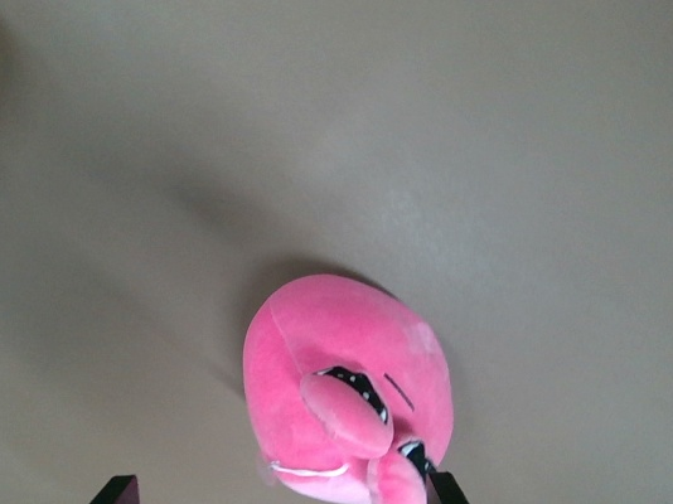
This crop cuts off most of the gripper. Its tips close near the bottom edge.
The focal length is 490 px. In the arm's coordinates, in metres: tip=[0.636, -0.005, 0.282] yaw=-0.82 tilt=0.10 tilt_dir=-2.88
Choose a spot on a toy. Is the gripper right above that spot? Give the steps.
Toy: pixel (347, 374)
Where the gripper would land: (308, 341)
Error right in the picture ≈ 0.024 m
Error up in the picture ≈ -0.012 m
Picture right, in the arm's axes = (cos(yaw), sin(yaw)) = (cos(-0.82), sin(-0.82)) = (0.682, -0.731)
Picture up, in the arm's axes = (-sin(yaw), cos(yaw)) = (0.731, 0.682)
Move = error right * picture right + error up * picture up = 0.024 * (0.682, -0.731) + (-0.012) * (0.731, 0.682) = (0.008, -0.026) m
Goal = tip + move = (0.636, -0.005) + (0.008, -0.026) = (0.644, -0.031) m
Length of the move = sqrt(0.008^2 + (-0.026)^2) = 0.027 m
Lined up (within 0.02 m)? 0.027 >= 0.02, so no
